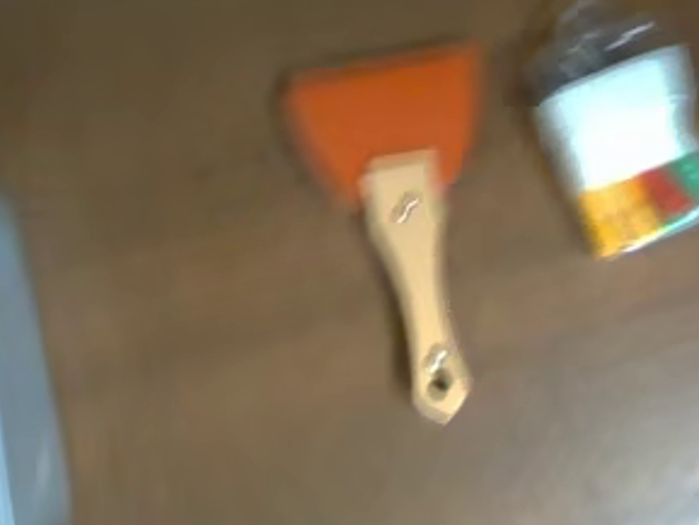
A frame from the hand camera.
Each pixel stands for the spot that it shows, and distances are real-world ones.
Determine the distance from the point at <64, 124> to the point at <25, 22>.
6.6 centimetres
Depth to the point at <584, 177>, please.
38.7 centimetres
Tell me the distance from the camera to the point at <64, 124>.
42.3 centimetres
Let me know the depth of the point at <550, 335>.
40.6 centimetres
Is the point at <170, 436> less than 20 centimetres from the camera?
No
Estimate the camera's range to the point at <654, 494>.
39.7 centimetres
